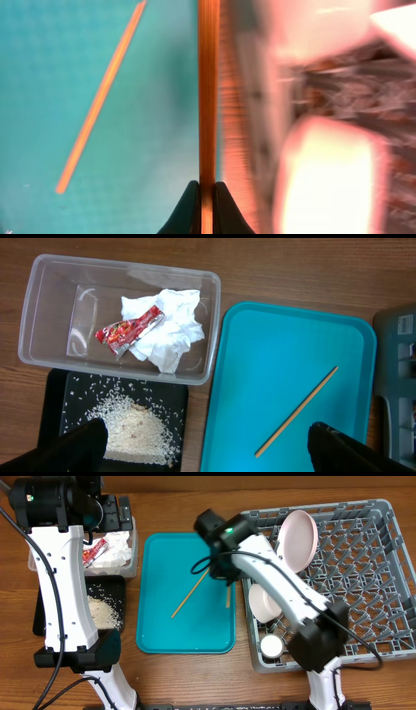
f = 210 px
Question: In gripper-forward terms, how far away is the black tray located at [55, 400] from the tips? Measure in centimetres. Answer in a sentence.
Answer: In the gripper's forward direction, the gap from the tips to the black tray located at [55, 400] measures 26.1 centimeters.

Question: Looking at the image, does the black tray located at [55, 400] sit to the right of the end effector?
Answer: No.

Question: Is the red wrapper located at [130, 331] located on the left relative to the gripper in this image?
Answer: Yes.

